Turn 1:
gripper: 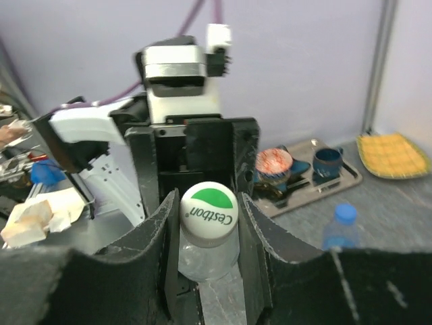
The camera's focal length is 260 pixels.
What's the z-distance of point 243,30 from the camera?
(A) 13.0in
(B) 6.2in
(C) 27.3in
(C) 27.3in

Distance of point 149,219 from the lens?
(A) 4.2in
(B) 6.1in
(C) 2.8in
(A) 4.2in

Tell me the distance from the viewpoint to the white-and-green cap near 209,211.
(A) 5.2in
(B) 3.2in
(A) 5.2in

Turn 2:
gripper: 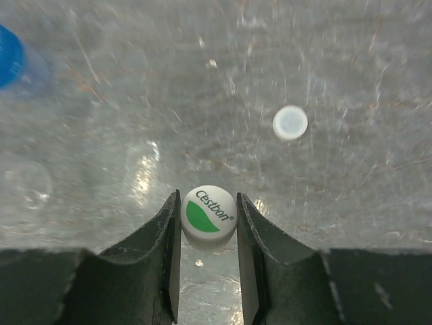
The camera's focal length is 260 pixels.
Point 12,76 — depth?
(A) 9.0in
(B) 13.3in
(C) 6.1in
(A) 9.0in

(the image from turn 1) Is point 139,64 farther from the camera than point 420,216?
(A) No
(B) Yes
(A) No

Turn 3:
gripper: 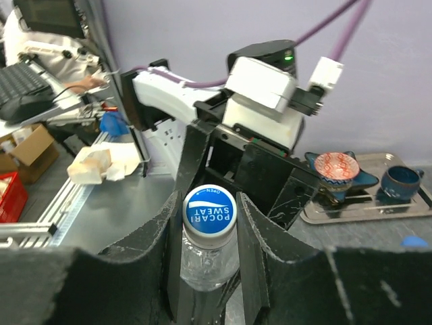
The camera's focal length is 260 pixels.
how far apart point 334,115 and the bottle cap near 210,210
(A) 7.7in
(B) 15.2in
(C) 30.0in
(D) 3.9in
(C) 30.0in

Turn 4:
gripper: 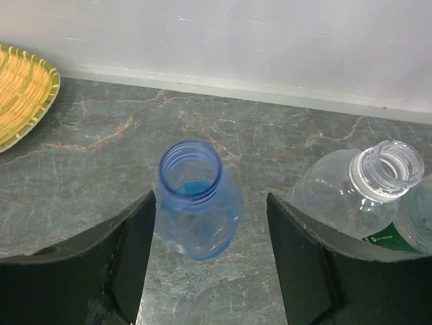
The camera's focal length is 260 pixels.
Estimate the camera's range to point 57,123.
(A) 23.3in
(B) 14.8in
(B) 14.8in

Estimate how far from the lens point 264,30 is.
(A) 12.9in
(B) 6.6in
(A) 12.9in

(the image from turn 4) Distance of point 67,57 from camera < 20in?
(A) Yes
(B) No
(A) Yes

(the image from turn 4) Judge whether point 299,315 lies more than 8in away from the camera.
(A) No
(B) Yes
(A) No

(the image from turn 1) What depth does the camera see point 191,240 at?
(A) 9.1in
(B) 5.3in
(B) 5.3in

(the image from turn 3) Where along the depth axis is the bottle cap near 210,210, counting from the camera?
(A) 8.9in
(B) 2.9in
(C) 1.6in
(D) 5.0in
(D) 5.0in

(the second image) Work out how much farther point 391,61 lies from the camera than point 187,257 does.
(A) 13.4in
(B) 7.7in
(B) 7.7in

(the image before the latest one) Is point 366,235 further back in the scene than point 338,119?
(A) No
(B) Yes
(A) No

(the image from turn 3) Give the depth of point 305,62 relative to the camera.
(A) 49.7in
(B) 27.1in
(B) 27.1in

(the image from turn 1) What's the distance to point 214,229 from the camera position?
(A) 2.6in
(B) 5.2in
(B) 5.2in

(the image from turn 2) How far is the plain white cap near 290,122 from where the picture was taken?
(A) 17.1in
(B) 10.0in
(B) 10.0in

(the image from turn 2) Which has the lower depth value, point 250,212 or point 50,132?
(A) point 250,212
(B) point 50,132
(A) point 250,212

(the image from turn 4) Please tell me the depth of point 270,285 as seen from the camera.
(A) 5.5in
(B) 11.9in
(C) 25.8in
(B) 11.9in

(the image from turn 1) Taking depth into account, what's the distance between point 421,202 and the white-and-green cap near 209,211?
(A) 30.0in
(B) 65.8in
(A) 30.0in

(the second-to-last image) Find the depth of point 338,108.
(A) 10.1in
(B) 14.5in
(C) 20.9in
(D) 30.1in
(D) 30.1in

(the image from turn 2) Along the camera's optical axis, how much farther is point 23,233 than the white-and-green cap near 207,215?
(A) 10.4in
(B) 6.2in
(B) 6.2in

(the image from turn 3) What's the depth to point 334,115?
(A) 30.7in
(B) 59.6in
(A) 30.7in

